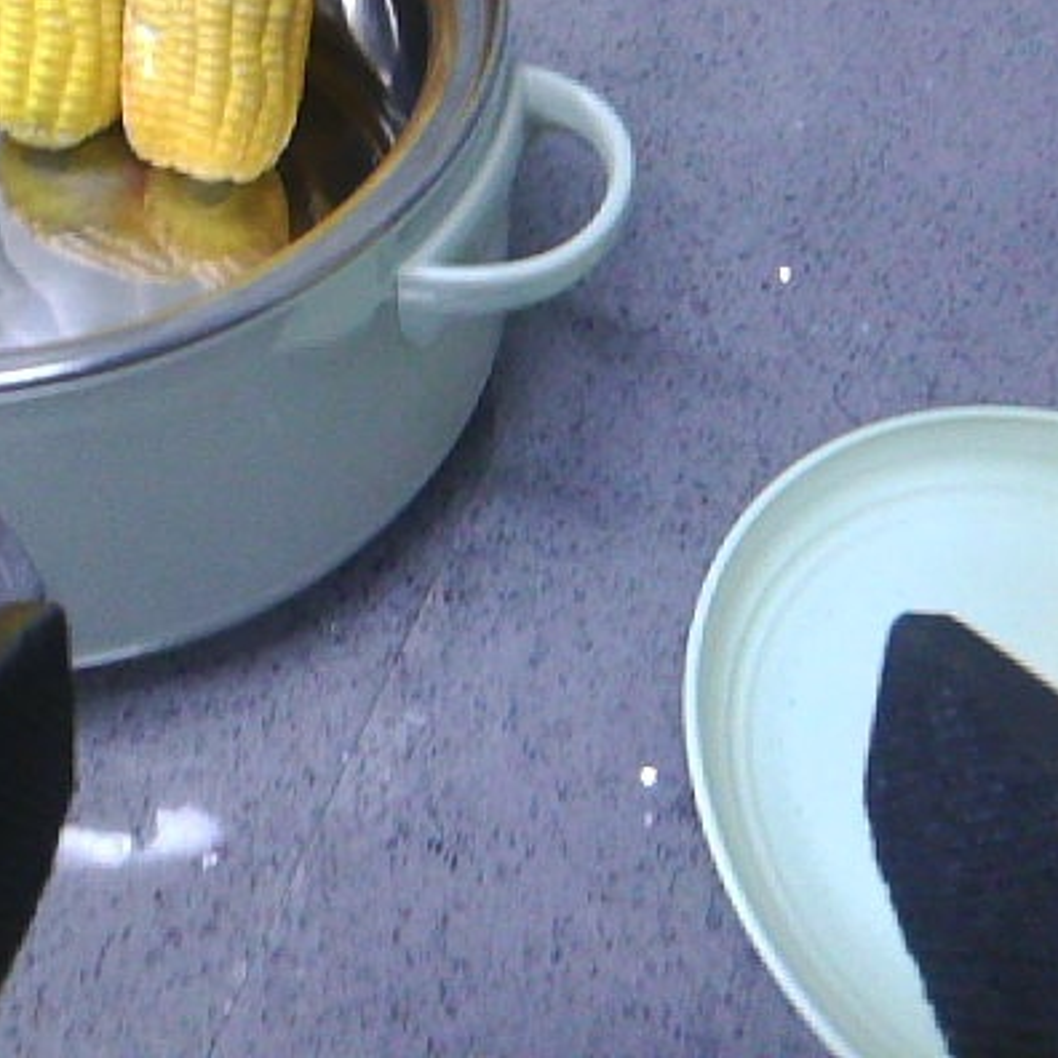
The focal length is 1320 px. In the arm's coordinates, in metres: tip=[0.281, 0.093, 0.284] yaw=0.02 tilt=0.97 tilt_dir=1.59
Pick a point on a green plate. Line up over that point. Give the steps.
Green plate: pixel (995, 516)
Spot straight below the gripper: below the picture
Offset right in the picture ≈ 0.148 m
Offset up in the picture ≈ 0.138 m
Picture right, in the arm's axes = (cos(yaw), sin(yaw)) = (cos(0.02), sin(0.02)) = (1.000, 0.020)
Picture up, in the arm's axes = (-sin(yaw), cos(yaw)) = (-0.020, 1.000)
Move = offset right · picture right + offset up · picture up = 0.148 · (1.000, 0.020) + 0.138 · (-0.020, 1.000) = (0.145, 0.141) m
Target = tip + move = (0.281, 0.093) + (0.145, 0.141) = (0.426, 0.234) m
Distance to move = √(0.145² + 0.141²) = 0.202 m
Lined up before moving (within 0.02 m)? 0.202 ≥ 0.02, so no
